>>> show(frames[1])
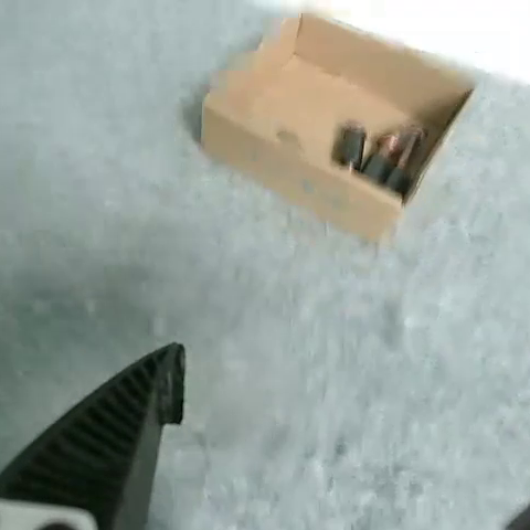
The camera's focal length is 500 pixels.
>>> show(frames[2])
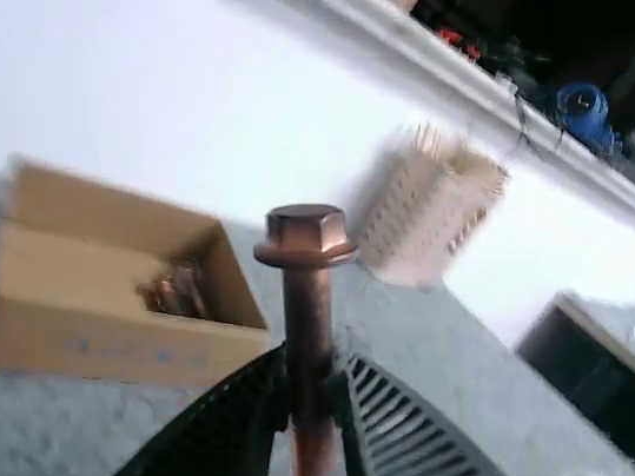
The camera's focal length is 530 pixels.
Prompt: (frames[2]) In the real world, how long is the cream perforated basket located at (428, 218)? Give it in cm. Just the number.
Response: 17.8

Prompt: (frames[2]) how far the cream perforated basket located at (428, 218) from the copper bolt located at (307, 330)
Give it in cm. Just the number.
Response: 47.3

